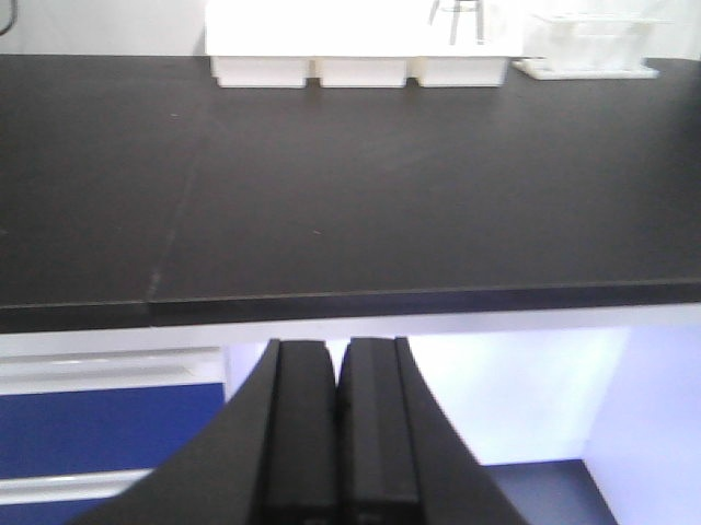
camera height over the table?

23.8 cm

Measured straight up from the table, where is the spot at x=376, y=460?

16.7 cm

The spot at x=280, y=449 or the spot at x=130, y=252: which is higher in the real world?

The spot at x=280, y=449

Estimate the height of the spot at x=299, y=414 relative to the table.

16.0 cm

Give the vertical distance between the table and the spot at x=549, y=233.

0.0 cm

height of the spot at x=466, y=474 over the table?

17.0 cm

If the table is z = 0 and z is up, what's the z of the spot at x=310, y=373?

15.8 cm

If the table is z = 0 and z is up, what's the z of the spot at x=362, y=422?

16.5 cm

